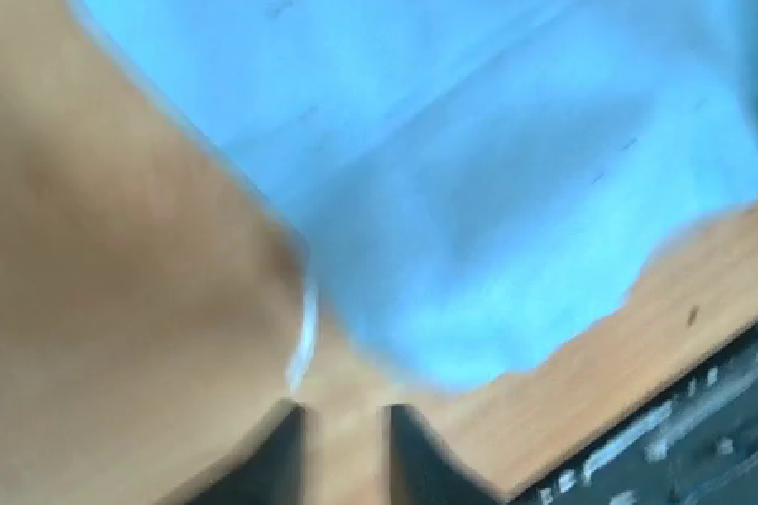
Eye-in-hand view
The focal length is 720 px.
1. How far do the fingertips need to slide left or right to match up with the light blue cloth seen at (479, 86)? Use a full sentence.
To be in line with the light blue cloth seen at (479, 86), the fingertips should slide 3.0 centimeters right.
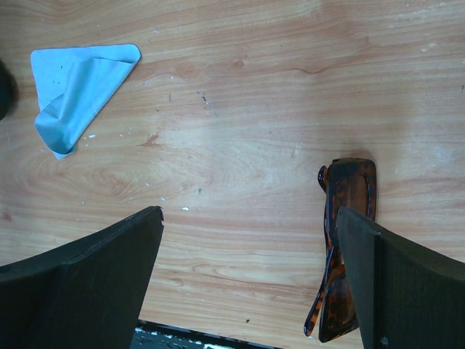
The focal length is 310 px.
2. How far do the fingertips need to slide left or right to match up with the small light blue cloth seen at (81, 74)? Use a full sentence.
To be in line with the small light blue cloth seen at (81, 74), the fingertips should slide 16.3 centimeters left.
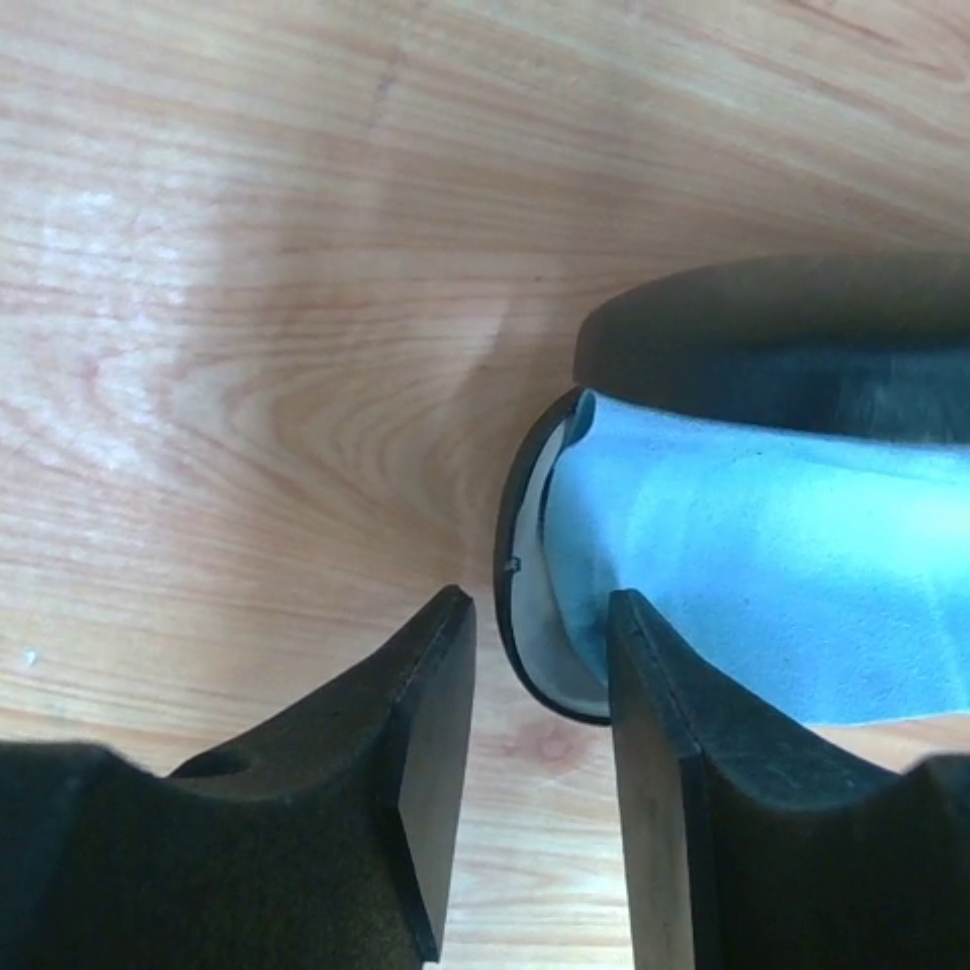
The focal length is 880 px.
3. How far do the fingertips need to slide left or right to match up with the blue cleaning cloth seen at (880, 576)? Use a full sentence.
To be in line with the blue cleaning cloth seen at (880, 576), the fingertips should slide 6.5 centimeters right.
